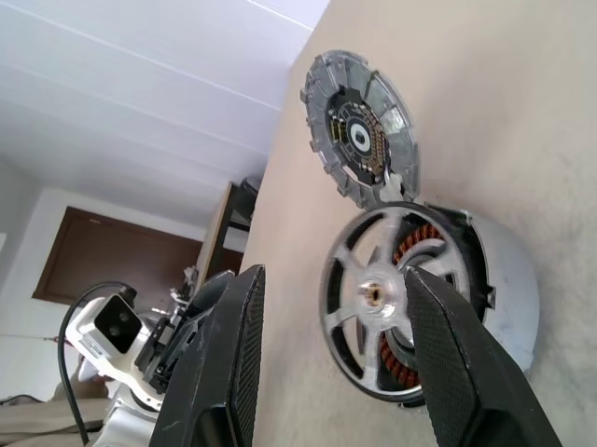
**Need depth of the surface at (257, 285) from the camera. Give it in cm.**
9.1 cm or so.

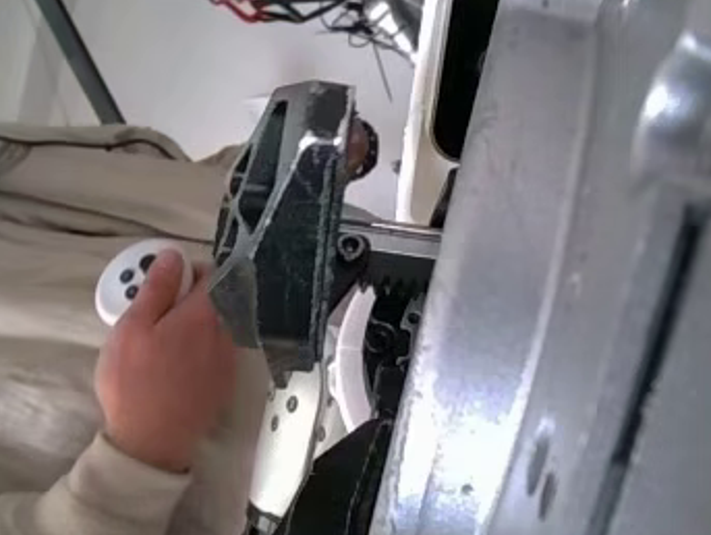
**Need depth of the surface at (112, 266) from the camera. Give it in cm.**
52.5 cm or so.

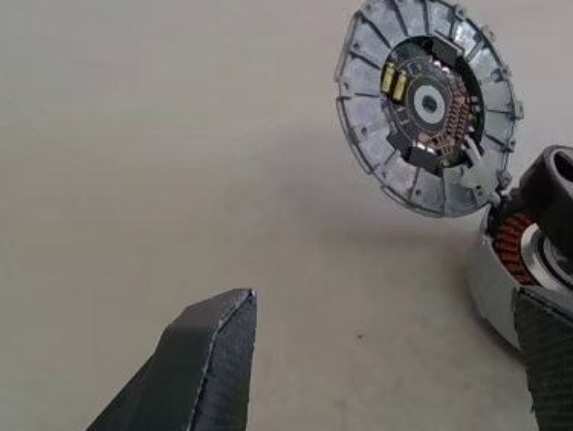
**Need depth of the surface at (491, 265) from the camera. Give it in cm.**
21.7 cm or so.

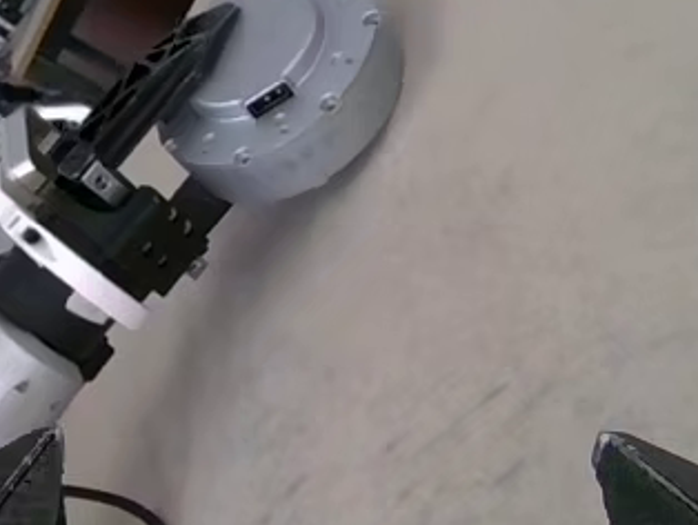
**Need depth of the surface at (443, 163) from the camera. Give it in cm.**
27.4 cm or so.

